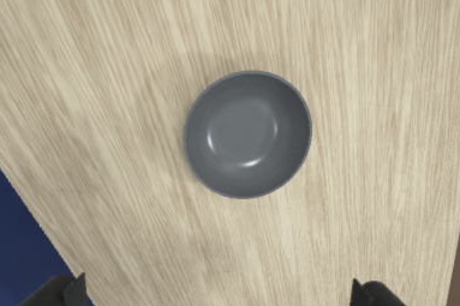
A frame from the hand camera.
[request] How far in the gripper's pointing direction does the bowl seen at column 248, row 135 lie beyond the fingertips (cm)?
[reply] Looks like 24.7 centimetres.
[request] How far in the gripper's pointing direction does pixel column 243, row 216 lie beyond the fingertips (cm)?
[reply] Looks like 28.1 centimetres.
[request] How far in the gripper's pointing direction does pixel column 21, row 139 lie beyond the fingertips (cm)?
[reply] Looks like 21.7 centimetres.
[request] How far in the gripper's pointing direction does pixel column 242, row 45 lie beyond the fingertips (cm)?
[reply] Looks like 22.5 centimetres.
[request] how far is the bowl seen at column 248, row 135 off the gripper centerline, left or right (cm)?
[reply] About 2.9 centimetres right.
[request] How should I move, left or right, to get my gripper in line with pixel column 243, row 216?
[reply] right
